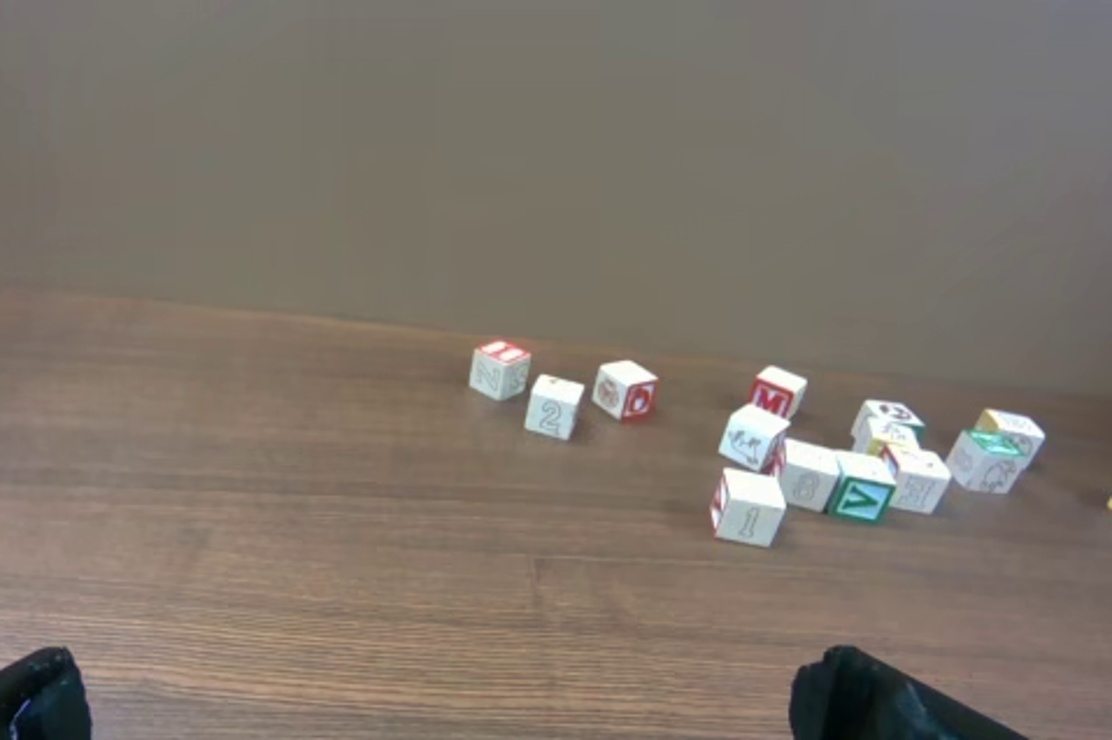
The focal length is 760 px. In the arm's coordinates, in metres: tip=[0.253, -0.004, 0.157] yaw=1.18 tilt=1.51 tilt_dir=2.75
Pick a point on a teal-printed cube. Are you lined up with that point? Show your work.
Teal-printed cube: at (864, 492)
Going straight down, the gripper lands: below the image
Gap right in the image: about 0.263 m
Gap up in the image: about 0.300 m
Image right, in the arm's axes = (cos(yaw), sin(yaw)) = (cos(1.18), sin(1.18)) = (0.381, 0.925)
Image up, in the arm's axes = (-sin(yaw), cos(yaw)) = (-0.925, 0.381)
Move = gap right * image right + gap up * image up = 0.263 * (0.381, 0.925) + 0.300 * (-0.925, 0.381) = (-0.177, 0.358) m
Goal = tip + move = (0.253, -0.004) + (-0.177, 0.358) = (0.076, 0.354) m
Distance to move = sqrt((-0.177)^2 + 0.358^2) = 0.399 m
Lined up (within 0.02 m)? 0.399 >= 0.02, so no
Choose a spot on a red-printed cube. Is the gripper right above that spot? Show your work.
Red-printed cube: at (499, 368)
Going straight down, the gripper lands: below the image
Gap right in the image: about 0.048 m
Gap up in the image: about 0.406 m
Image right, in the arm's axes = (cos(yaw), sin(yaw)) = (cos(1.18), sin(1.18)) = (0.381, 0.925)
Image up, in the arm's axes = (-sin(yaw), cos(yaw)) = (-0.925, 0.381)
Move = gap right * image right + gap up * image up = 0.048 * (0.381, 0.925) + 0.406 * (-0.925, 0.381) = (-0.357, 0.199) m
Goal = tip + move = (0.253, -0.004) + (-0.357, 0.199) = (-0.104, 0.195) m
Distance to move = sqrt((-0.357)^2 + 0.199^2) = 0.409 m
Lined up (within 0.02 m)? 0.409 >= 0.02, so no
